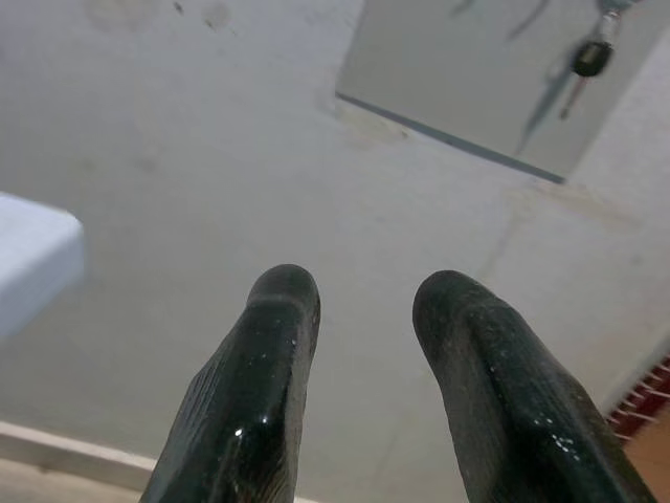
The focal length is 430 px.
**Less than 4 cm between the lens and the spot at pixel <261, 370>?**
no

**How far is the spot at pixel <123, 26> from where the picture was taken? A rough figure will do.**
44 cm

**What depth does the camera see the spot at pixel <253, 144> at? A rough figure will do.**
49 cm

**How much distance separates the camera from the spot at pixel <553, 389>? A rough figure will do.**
6 cm

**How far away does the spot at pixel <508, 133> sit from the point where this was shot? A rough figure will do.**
46 cm

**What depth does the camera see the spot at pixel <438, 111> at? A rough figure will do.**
46 cm

